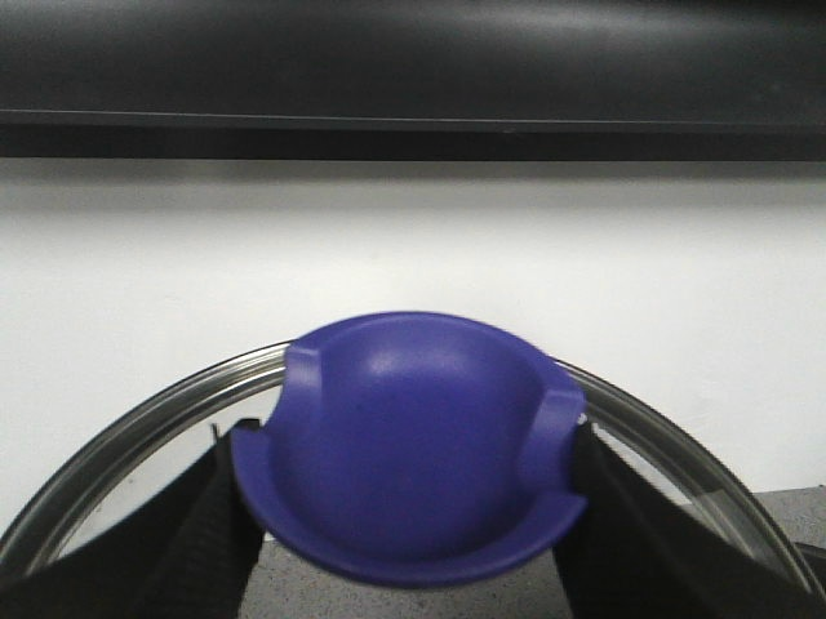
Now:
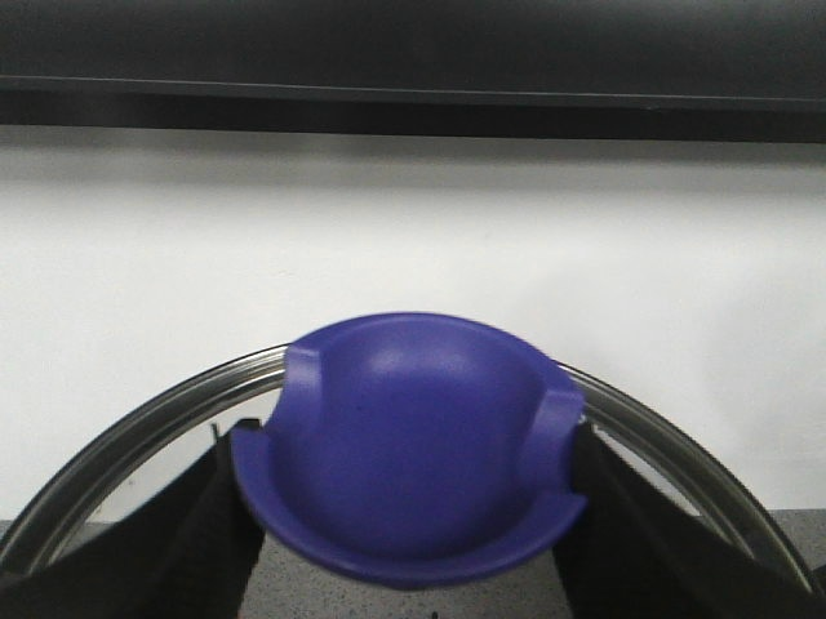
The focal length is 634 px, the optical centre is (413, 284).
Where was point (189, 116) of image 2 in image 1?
[51, 145]
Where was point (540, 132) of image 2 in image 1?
[407, 155]
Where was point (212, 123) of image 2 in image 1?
[76, 151]
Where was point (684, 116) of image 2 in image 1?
[538, 139]
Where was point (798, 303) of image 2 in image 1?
[661, 306]
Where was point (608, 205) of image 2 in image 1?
[484, 221]
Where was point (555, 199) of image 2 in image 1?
[435, 217]
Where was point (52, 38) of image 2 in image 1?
out of view
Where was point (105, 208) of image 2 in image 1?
out of view
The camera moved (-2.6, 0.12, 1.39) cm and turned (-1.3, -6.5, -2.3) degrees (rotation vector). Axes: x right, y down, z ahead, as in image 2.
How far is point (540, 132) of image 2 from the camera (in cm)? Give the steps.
Match in image 1: (407, 155)
Lens distortion: small
Without the rotation = (407, 155) rotated by (1.3, 6.5, 2.3) degrees = (485, 140)
Parallax in x = 485 - 540 = -55 px
Pixels from centre = 485 - 413 = 72 px
Depth = (focal length * move right - pixels from centre * move ahead) / parallax = (634 * (-2.6) - 72 * 1.39) / (-55) = (-1648.4 - 100.08) / (-55) = -1748.48 / (-55) = 31.8 cm
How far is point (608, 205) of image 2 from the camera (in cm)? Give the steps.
Match in image 1: (484, 221)
Lens distortion: small
Without the rotation = (484, 221) rotated by (1.3, 6.5, 2.3) degrees = (561, 209)
Parallax in x = 561 - 608 = -47 px
Pixels from centre = 561 - 413 = 148 px
Depth = (focal length * move right - pixels from centre * move ahead) / parallax = (634 * (-2.6) - 148 * 1.39) / (-47) = (-1648.4 - 205.72) / (-47) = -1854.12 / (-47) = 39.4 cm
